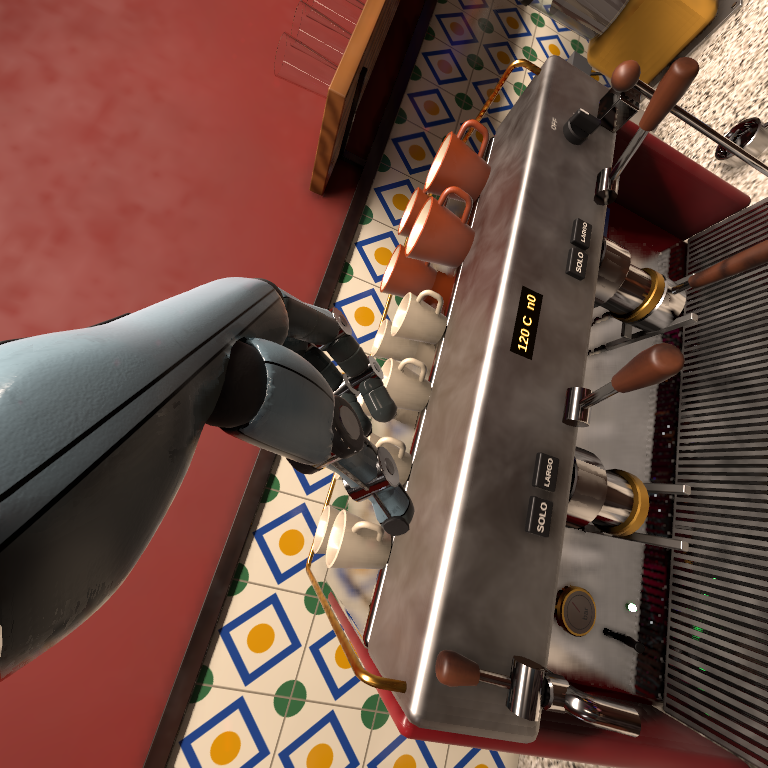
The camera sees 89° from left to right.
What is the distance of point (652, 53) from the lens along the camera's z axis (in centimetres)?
96.0

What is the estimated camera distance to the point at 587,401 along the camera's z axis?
1.120 ft

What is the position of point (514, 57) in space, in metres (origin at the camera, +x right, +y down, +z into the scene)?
(0.372, -0.931, 1.108)

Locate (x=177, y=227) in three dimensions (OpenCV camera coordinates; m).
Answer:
(-0.387, -0.293, 0.729)

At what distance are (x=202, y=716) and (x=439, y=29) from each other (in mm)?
1575

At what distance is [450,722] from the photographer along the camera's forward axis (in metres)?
0.293

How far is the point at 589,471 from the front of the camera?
38.3cm

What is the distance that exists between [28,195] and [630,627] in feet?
3.732

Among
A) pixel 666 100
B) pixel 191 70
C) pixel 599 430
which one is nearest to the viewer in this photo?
pixel 666 100

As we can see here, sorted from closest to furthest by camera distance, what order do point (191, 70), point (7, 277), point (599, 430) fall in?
point (599, 430), point (7, 277), point (191, 70)

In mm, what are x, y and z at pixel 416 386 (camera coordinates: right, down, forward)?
(39, 3, 467)

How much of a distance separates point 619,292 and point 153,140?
2.816ft

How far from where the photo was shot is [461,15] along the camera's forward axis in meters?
1.075

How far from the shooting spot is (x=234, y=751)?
591 mm

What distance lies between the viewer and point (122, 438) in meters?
0.060

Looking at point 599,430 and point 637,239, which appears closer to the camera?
point 599,430

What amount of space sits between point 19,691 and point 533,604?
0.703 metres

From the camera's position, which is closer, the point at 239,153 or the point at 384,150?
the point at 239,153

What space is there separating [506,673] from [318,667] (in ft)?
1.514

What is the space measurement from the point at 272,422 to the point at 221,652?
2.251 ft

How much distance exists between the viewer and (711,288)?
0.630 meters

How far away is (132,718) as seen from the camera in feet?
1.861

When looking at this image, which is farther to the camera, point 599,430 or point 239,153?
point 239,153
